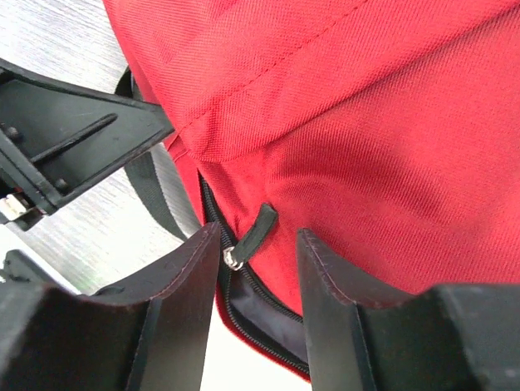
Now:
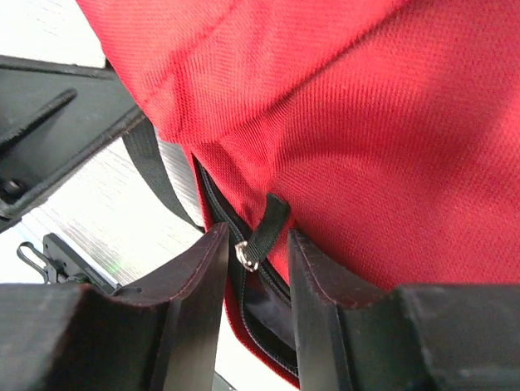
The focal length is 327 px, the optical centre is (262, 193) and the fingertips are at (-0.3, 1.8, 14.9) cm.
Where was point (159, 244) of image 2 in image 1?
[138, 258]
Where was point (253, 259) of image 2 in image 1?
[239, 259]
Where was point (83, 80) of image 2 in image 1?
[123, 107]
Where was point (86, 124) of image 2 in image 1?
[121, 141]
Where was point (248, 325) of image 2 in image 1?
[234, 317]
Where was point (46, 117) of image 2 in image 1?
[93, 132]
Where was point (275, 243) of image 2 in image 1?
[260, 246]
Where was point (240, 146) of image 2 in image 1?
[240, 169]
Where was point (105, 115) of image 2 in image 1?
[137, 135]
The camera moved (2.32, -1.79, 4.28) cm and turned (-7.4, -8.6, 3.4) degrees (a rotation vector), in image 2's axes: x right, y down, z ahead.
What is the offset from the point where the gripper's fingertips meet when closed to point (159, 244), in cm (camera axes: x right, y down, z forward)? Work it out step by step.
Match in image 1: (138, 258)
Lens distortion: small
Corrected for the turn = (138, 258) rotated by (7.4, 8.6, -3.4) degrees = (196, 218)
Disparity in x = 196 - 159 = 37 px
Pixels from centre = 196 - 262 = -66 px
Depth = (focal length * move right - pixels from centre * move ahead) / disparity = (327 * 2.32 - (-66) * 4.28) / 37 = (758.64 - (-282.48)) / 37 = 1041.12 / 37 = 28.1 cm
Right of the camera = (x - centre x) * depth / focal length = (159 - 262) * 28.1 / 327 = -8.9 cm
Down from the camera = (y - centre y) * depth / focal length = (244 - 193) * 28.1 / 327 = 4.4 cm
From the fingertips = (right, down, depth) - fingertips = (-8.9, 4.4, 28.1) - (-0.3, 1.8, 14.9) = (-8.6, 2.6, 13.2) cm
If I closed now, would that point be between the fingertips? no
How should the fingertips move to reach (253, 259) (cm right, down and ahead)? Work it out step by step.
Match in image 1: (239, 259)
Lens distortion: small
Corrected for the turn = (239, 259) rotated by (7.4, 8.6, -3.4) degrees = (291, 216)
Disparity in y = 216 - 259 = -43 px
Pixels from centre = 216 - 193 = 23 px
Depth = (focal length * move down - pixels from centre * move ahead) / disparity = (327 * (-1.79) - 23 * 4.28) / (-43) = (-585.33 - 98.44) / (-43) = -683.77 / (-43) = 15.9 cm
Right of the camera = (x - centre x) * depth / focal length = (253 - 262) * 15.9 / 327 = -0.4 cm
Down from the camera = (y - centre y) * depth / focal length = (259 - 193) * 15.9 / 327 = 3.2 cm
From the fingertips = (right, down, depth) - fingertips = (-0.4, 3.2, 15.9) - (-0.3, 1.8, 14.9) = (-0.1, 1.4, 1.0) cm
If I closed now, would that point be between the fingertips? maybe
